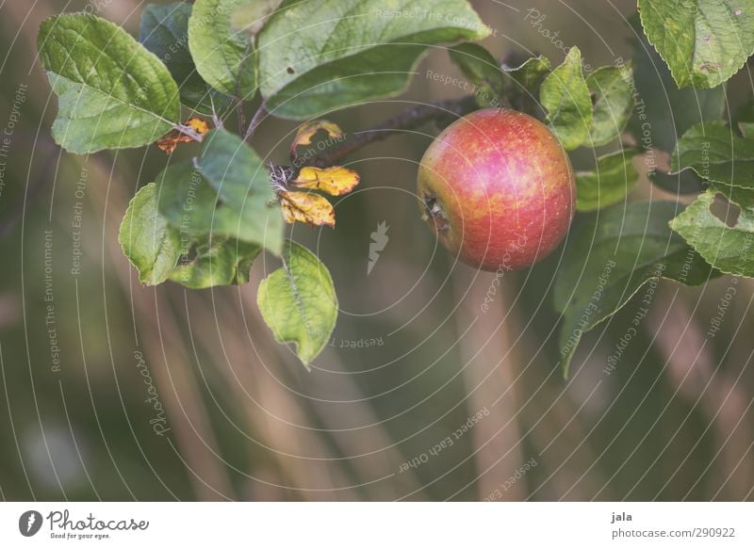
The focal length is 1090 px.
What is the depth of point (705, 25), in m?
0.45
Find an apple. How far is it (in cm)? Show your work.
Position in the image: (497, 189)
Opposite edges: (459, 120), (536, 261)
Size in pixels = sqrt((536 - 459)^2 + (261 - 120)^2) = 161 px
Physical size: about 6.5 cm
Distance = focal length * physical size / size in pixels = 1090 * 6.5 / 161 = 44.0 cm
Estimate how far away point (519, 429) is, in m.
0.68
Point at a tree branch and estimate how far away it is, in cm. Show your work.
Position in the image: (395, 125)
Opposite edges: (303, 165), (472, 97)
Size in pixels = sqrt((472 - 303)^2 + (165 - 97)^2) = 182 px
Physical size: about 8.2 cm
Distance = focal length * physical size / size in pixels = 1090 * 8.2 / 182 = 49.1 cm
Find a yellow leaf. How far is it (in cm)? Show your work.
Position in the image: (328, 180)
Opposite edges: (291, 181), (358, 181)
Size in pixels = 358 - 291 = 67 px
Physical size: about 2.7 cm
Distance = focal length * physical size / size in pixels = 1090 * 2.7 / 67 = 43.9 cm
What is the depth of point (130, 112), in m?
0.43
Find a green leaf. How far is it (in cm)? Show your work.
Position in the image: (618, 265)
Opposite edges: (560, 311), (677, 211)
Size in pixels = sqrt((677 - 560)^2 + (311 - 211)^2) = 154 px
Physical size: about 7.0 cm
Distance = focal length * physical size / size in pixels = 1090 * 7.0 / 154 = 49.5 cm
